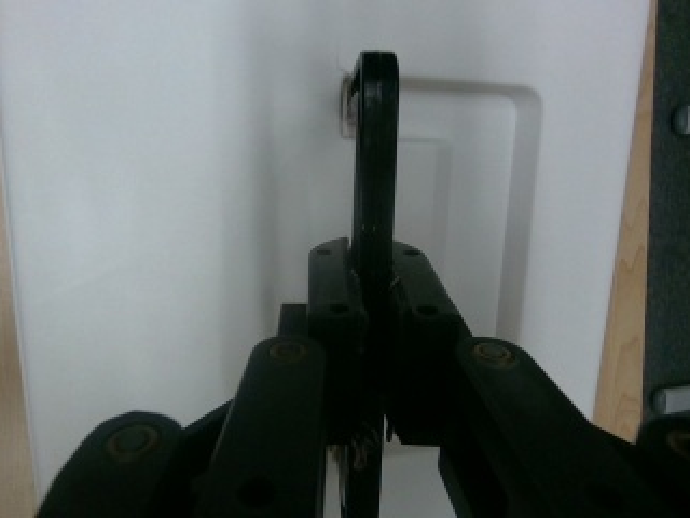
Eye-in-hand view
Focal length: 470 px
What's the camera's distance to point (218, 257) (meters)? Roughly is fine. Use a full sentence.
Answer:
From where the picture was taken, point (218, 257) is about 0.29 meters away.
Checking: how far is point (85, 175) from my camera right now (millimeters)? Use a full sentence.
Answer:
Point (85, 175) sits 260 millimeters from the camera.
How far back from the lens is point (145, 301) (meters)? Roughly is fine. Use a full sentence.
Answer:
Relative to the camera, point (145, 301) sits at a depth of 0.28 meters.
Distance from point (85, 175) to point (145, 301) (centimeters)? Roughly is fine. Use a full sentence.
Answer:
In the real scene, point (145, 301) and point (85, 175) are separated by 8 centimeters, point to point.
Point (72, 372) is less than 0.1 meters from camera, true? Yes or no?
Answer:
No
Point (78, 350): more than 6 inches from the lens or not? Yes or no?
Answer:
Yes
